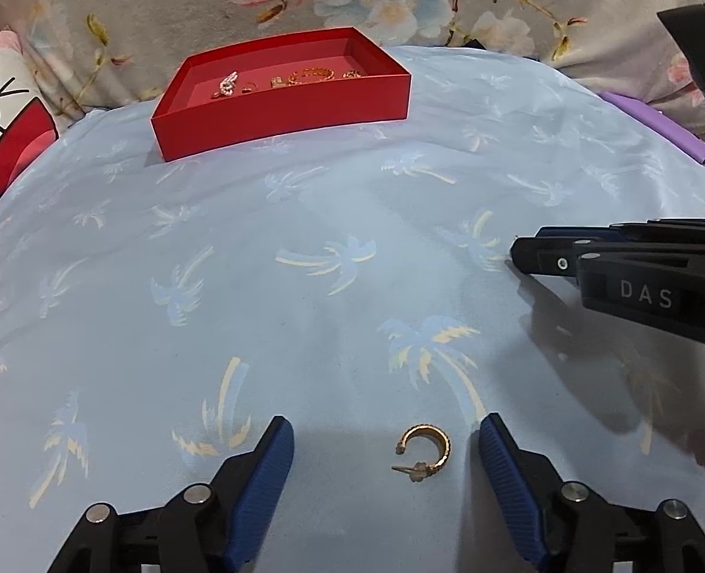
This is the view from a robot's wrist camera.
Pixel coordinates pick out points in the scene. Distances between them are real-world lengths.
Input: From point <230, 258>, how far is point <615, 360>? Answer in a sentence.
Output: The distance of point <230, 258> from point <615, 360> is about 19.8cm.
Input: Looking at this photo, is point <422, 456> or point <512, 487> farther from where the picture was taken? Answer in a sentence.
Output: Of point <422, 456> and point <512, 487>, the more remote from the camera is point <422, 456>.
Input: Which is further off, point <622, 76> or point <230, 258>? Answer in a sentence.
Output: Ranking point <622, 76> and point <230, 258> by depth, the farther comes out as point <622, 76>.
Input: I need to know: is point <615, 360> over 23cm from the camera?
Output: No.
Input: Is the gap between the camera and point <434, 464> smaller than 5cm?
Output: No.
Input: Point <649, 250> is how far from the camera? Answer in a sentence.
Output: The distance from the camera to point <649, 250> is 9.3cm.
